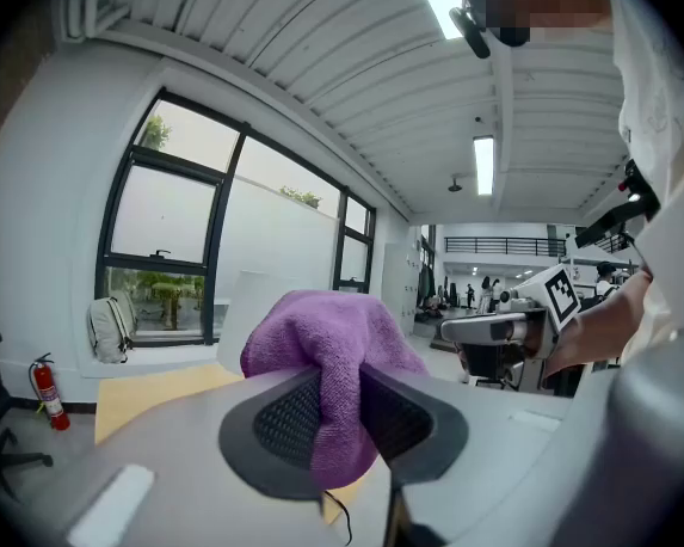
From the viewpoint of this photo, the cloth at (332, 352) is 0.09 m away.
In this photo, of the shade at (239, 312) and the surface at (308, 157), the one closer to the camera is the shade at (239, 312).
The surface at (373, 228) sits 3.42 m from the camera.
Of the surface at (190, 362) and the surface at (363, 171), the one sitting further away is the surface at (363, 171).
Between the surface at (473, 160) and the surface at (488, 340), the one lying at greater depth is the surface at (473, 160).
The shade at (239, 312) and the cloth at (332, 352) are 0.25 m apart.
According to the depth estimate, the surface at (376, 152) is 2.22 m from the camera.
